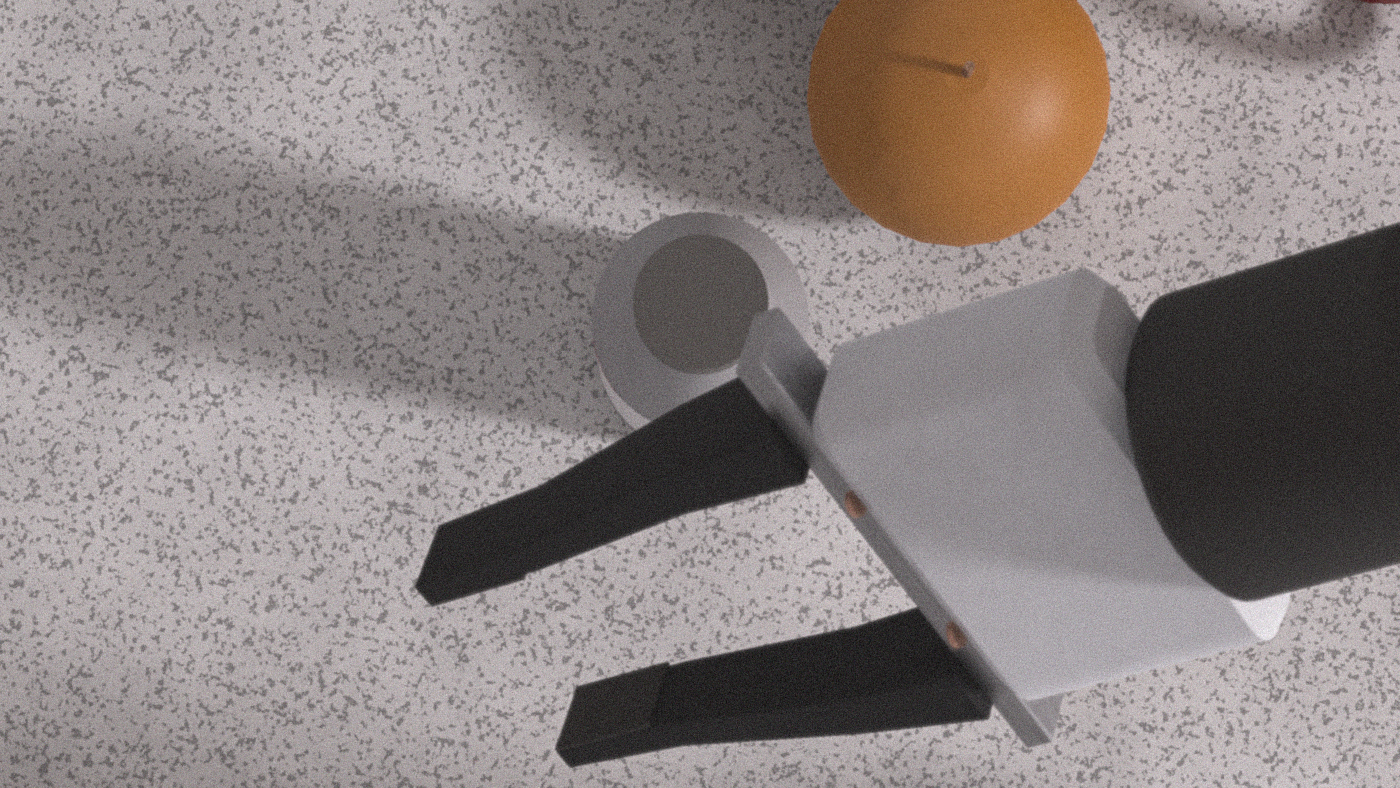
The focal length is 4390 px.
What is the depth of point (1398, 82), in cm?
110.3
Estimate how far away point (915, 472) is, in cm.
73.7
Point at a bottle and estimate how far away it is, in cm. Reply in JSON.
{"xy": [686, 309], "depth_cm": 96.7}
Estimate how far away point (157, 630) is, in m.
1.091
